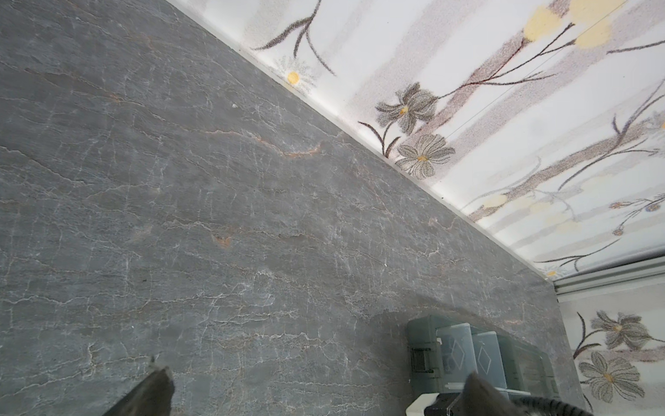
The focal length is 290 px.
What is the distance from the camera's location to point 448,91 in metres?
0.488

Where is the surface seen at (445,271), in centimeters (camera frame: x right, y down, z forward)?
(19.4, 10.4, 51.9)

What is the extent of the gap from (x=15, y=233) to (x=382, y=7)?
0.458 m

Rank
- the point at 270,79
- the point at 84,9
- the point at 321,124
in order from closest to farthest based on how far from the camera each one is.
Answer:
the point at 84,9
the point at 270,79
the point at 321,124

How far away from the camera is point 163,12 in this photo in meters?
0.371

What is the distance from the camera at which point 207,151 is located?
0.329 metres

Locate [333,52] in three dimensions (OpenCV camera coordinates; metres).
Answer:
(-0.001, -0.221, 0.456)

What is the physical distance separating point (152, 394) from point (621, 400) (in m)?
0.952

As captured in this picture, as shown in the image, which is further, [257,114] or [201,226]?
[257,114]

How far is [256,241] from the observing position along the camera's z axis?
1.054 feet

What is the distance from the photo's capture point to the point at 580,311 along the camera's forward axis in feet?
2.561

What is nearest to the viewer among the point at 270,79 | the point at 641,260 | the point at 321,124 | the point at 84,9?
the point at 84,9

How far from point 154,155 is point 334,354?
27.9 cm

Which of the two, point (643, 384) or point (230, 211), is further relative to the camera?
point (643, 384)

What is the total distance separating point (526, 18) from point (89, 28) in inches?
20.82

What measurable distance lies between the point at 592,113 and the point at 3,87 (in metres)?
0.742

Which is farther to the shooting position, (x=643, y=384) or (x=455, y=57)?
(x=643, y=384)

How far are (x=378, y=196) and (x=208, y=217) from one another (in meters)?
0.283

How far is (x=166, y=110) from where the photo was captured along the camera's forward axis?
0.319m

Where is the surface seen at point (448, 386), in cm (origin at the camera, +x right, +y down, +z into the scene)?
(13.8, 20.2, 35.4)

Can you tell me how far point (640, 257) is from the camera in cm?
73.1

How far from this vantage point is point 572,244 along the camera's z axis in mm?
728

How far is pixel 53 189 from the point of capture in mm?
227
